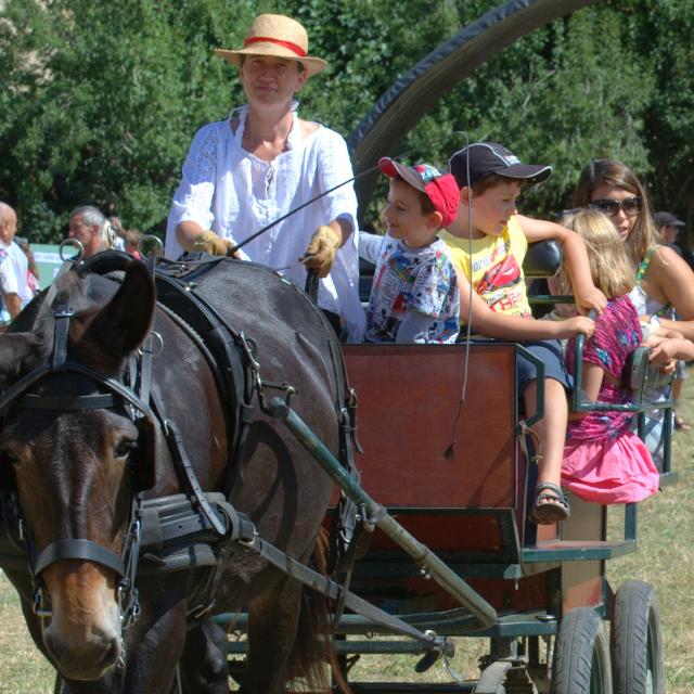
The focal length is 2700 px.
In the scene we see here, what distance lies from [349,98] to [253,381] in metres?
26.8

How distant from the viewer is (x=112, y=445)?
16.6 feet

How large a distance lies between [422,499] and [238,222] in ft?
3.72

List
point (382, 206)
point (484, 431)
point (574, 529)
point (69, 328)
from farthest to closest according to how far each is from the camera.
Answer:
point (382, 206)
point (574, 529)
point (484, 431)
point (69, 328)

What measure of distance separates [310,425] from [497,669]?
4.57 ft

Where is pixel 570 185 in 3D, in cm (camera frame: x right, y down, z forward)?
(276, -199, 3328)

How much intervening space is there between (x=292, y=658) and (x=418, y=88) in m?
9.54

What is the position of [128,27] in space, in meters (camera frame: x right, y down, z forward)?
(-2.45, -3.58, 30.22)

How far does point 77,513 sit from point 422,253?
3.21 m

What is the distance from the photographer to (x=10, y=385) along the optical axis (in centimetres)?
514

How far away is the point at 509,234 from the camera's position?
29.2 ft

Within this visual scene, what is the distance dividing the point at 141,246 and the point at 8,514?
1606 millimetres

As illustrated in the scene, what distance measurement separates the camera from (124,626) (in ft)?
16.9

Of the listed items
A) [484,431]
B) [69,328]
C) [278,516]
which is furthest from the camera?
[484,431]

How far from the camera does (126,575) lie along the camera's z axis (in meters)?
5.13

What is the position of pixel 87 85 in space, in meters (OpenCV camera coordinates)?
(-2.91, -2.93, 30.19)

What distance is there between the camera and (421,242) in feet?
26.5

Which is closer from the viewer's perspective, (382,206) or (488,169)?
(488,169)

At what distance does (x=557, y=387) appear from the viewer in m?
8.58

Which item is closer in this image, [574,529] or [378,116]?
[574,529]

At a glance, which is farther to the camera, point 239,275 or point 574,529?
point 574,529

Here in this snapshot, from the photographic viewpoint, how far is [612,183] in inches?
415

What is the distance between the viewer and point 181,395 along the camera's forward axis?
578 centimetres
